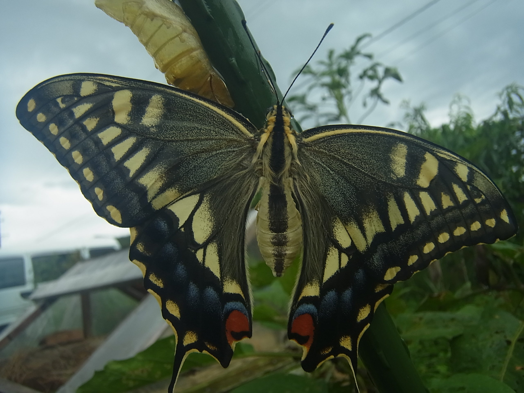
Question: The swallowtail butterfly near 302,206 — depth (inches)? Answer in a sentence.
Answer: From where the picture was taken, the swallowtail butterfly near 302,206 is about 2.9 inches away.

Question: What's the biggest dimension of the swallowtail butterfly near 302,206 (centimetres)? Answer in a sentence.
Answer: Based on the photo, the length of the swallowtail butterfly near 302,206 is estimated at 8.4 centimetres.

